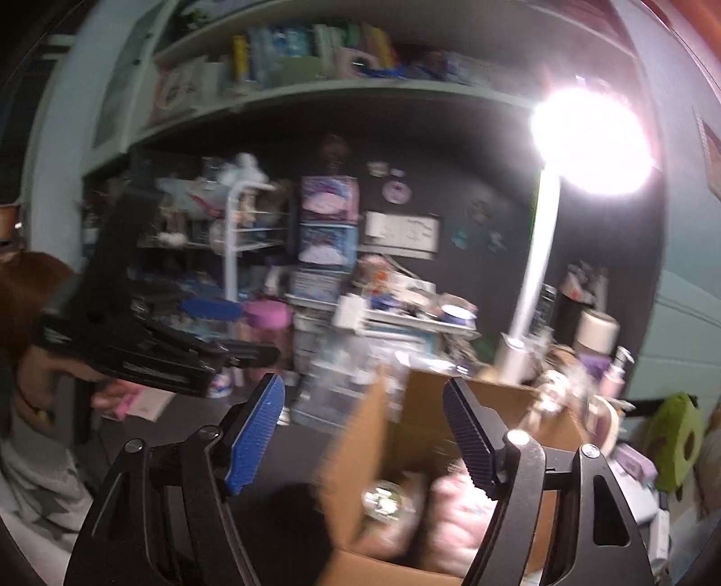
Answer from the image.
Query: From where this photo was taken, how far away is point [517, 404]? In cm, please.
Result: 21.6 cm
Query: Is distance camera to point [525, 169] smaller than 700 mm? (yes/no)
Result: Yes
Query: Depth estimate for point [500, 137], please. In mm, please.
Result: 406 mm
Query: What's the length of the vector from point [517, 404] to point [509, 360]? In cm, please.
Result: 25.2 cm
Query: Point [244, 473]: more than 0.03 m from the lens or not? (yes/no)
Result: Yes
